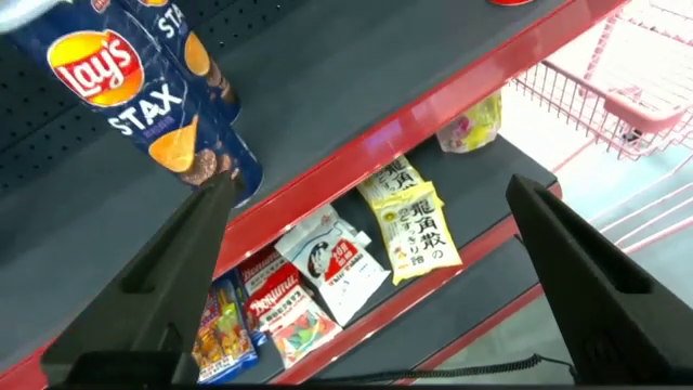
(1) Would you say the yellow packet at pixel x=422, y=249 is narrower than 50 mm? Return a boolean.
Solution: false
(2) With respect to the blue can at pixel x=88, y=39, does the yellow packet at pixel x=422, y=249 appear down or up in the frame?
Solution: down
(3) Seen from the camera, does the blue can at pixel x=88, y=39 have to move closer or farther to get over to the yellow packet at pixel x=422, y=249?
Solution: farther
